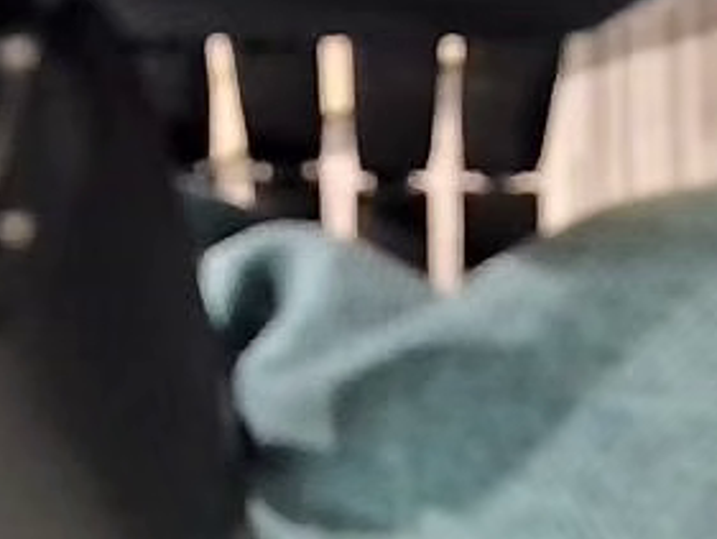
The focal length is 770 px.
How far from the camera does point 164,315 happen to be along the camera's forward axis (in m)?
0.073

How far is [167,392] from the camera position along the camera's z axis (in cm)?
7.5

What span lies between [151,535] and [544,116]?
0.226 ft

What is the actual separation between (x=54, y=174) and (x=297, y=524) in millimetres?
59

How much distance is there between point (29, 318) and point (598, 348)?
7.7 cm

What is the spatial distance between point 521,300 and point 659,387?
0.023 m

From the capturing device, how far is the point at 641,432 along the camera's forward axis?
0.107 meters

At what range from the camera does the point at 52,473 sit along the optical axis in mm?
70

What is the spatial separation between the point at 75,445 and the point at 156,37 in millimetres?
37

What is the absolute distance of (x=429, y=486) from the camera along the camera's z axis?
0.105 m

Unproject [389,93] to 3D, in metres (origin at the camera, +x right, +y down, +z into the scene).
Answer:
(0.004, -0.023, 0.098)

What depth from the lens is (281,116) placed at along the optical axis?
3.89 inches

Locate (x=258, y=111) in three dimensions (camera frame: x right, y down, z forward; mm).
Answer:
(-13, -21, 98)

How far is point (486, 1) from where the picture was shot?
0.067 meters

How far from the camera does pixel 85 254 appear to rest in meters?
0.064

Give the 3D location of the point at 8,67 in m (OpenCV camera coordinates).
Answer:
(-0.026, -0.015, 0.057)

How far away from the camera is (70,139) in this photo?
0.061m
